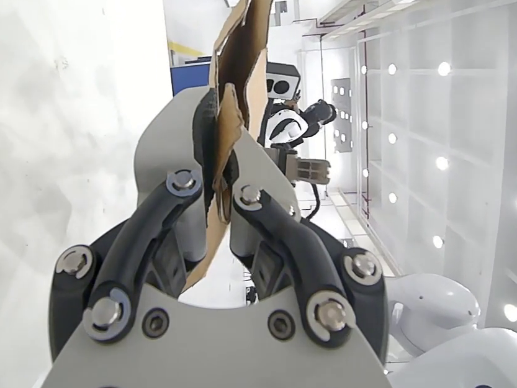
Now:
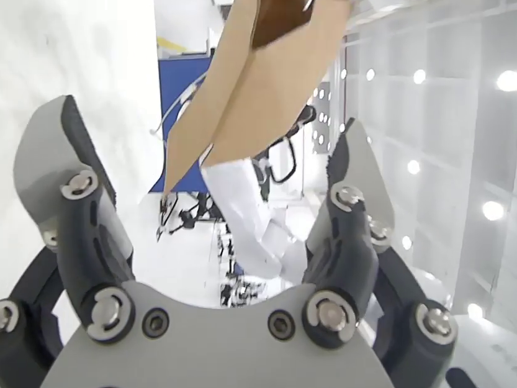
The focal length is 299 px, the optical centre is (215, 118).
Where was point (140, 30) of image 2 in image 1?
[150, 43]
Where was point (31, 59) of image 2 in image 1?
[39, 86]
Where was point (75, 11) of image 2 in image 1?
[82, 33]
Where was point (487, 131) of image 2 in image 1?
out of view
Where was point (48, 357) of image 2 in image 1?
on the gripper
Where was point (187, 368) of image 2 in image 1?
on the gripper
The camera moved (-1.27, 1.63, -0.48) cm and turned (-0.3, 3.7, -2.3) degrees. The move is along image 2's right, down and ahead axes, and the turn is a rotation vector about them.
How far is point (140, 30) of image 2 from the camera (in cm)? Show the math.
Same point in image 1: (150, 43)
Lens distortion: small
Corrected for the turn = (150, 43) rotated by (0.3, -3.7, 2.3) degrees = (133, 37)
Shift in x = 133 − 140 = -7 px, too small to triangulate
Depth ≈ 60.5 cm
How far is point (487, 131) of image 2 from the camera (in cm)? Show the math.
Same point in image 1: out of view, so can't triangulate
Depth ≈ 433.5 cm
